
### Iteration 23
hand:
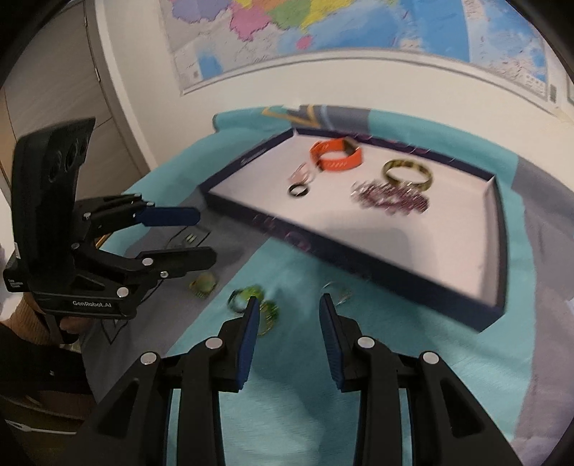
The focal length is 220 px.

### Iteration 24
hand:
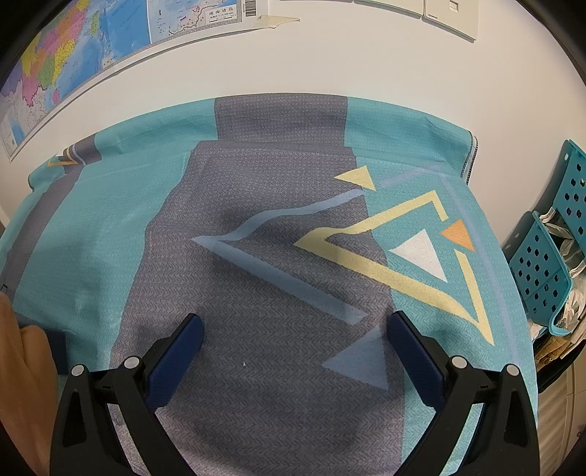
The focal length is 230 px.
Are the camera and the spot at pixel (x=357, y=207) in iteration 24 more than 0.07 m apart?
Yes.
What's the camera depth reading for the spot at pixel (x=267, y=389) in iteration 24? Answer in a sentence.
The spot at pixel (x=267, y=389) in iteration 24 lies at roughly 0.091 m from the camera.
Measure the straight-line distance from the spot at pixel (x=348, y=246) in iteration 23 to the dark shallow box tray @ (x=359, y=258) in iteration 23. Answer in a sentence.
The straight-line distance between the spot at pixel (x=348, y=246) in iteration 23 and the dark shallow box tray @ (x=359, y=258) in iteration 23 is 0.011 m.
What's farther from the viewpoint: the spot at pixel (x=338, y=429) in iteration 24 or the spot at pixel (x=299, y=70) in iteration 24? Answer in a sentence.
Checking the spot at pixel (x=338, y=429) in iteration 24 against the spot at pixel (x=299, y=70) in iteration 24, the farther from the camera turns out to be the spot at pixel (x=299, y=70) in iteration 24.
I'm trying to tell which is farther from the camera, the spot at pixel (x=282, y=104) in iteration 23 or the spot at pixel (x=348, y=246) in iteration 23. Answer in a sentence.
Between the spot at pixel (x=348, y=246) in iteration 23 and the spot at pixel (x=282, y=104) in iteration 23, the one that lies farther from the camera is the spot at pixel (x=282, y=104) in iteration 23.
